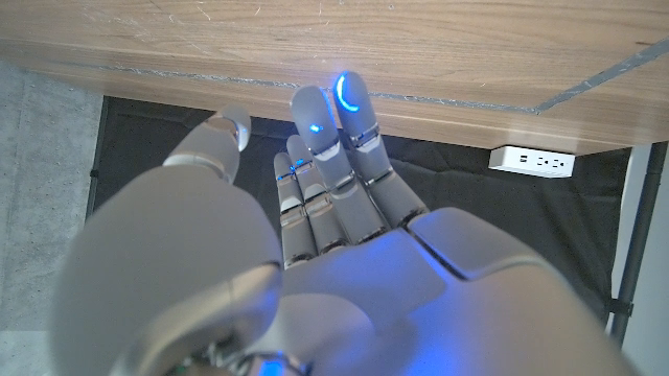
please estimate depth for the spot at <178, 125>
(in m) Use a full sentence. From the lens, the spot at <178, 125> is about 0.763 m away.
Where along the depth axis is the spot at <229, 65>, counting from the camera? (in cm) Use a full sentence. In this image, the depth of the spot at <229, 65> is roughly 38.9 cm.
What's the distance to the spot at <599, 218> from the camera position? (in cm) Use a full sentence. The distance from the camera to the spot at <599, 218> is 54.9 cm.
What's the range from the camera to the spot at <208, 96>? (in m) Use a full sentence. From the lens, the spot at <208, 96> is about 0.599 m away.
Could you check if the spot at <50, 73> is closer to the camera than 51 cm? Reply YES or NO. NO.
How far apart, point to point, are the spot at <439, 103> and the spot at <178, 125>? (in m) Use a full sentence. The spot at <439, 103> and the spot at <178, 125> are 0.776 m apart.
